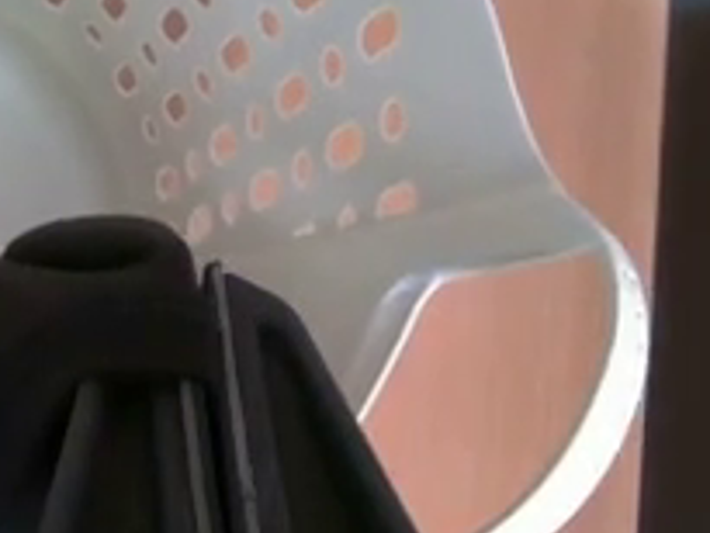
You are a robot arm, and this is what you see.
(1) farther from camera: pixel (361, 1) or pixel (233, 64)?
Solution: Probably pixel (233, 64).
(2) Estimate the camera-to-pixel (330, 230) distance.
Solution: I'd say 0.464 m.
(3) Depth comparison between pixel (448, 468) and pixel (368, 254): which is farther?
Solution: The farther one is pixel (448, 468).
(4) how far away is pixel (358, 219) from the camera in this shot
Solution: I'd estimate 0.450 m.
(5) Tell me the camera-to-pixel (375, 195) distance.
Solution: It's about 0.445 m away.
